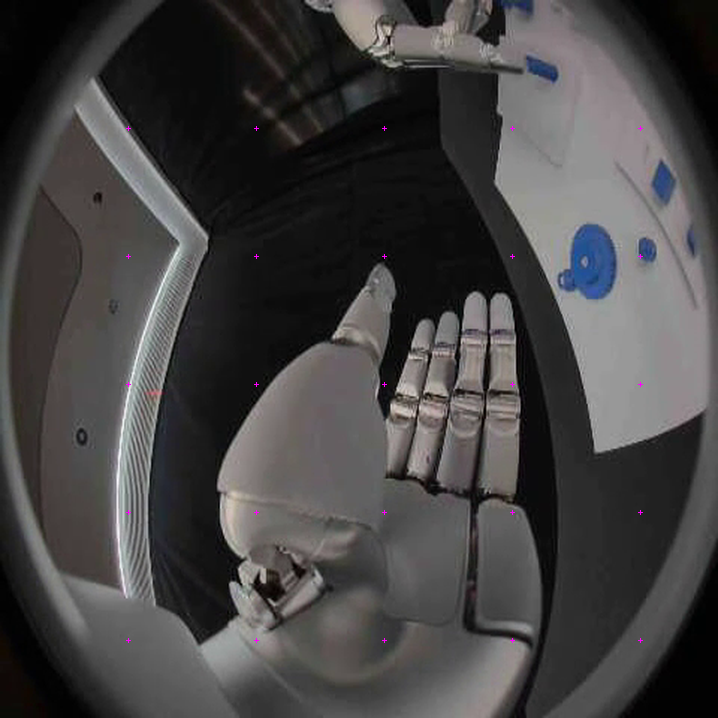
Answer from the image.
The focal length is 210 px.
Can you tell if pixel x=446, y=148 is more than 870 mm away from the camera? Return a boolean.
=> false
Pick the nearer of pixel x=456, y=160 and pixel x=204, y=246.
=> pixel x=456, y=160
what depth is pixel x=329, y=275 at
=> 798 mm
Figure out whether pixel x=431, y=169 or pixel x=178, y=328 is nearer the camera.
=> pixel x=431, y=169
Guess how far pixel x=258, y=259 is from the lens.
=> 1016 mm
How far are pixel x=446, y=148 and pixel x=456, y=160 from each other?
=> 74 mm
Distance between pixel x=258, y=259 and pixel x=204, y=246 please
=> 908 mm
